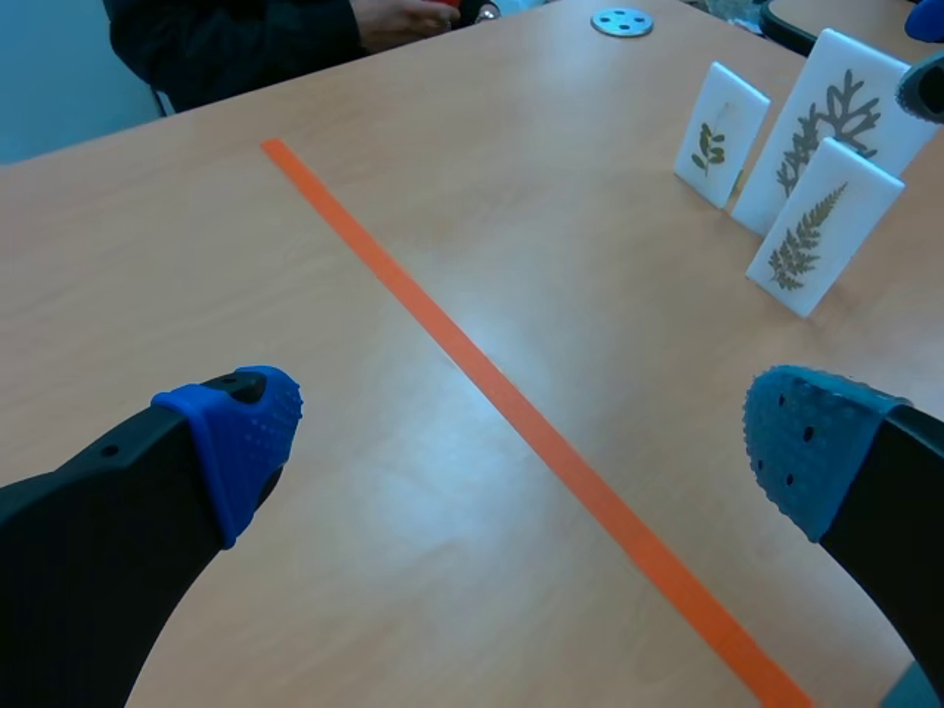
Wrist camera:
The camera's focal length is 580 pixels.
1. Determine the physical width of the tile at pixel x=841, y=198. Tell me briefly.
I'd say 5 cm.
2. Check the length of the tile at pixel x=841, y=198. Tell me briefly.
Maybe 10 cm.
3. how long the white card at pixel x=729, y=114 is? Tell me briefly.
That's around 9 cm.
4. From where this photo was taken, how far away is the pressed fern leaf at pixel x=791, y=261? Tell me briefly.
The depth is 39 cm.
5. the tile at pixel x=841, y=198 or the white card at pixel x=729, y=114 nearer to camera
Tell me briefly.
That would be the tile.
